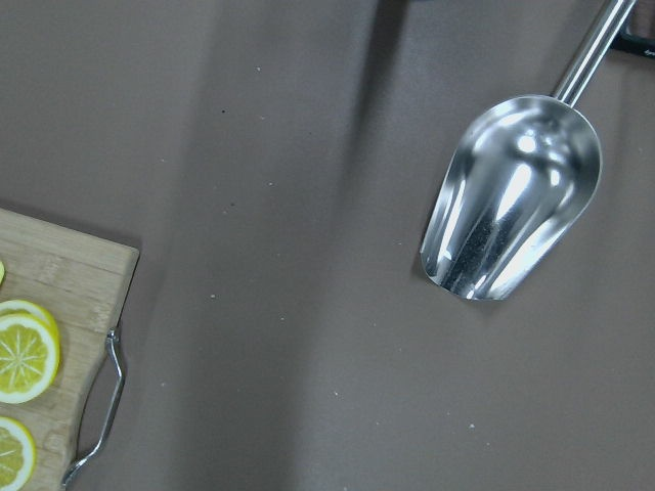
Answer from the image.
Guess how far the metal scoop seen at (512, 195) is from the lens. Reply in plain English. Roughly 33.6 centimeters from the viewpoint.
What is the depth value of the point at (214, 427)? Reply in plain English. 35.4 centimeters or so.
I'd like to know the distance between the point at (388, 364) and the point at (442, 381). Reply in plain English. About 4.2 centimeters.
Checking: how far is the point at (58, 362) from my camera right now? Reply in plain English. The point at (58, 362) sits about 33.9 centimeters away.
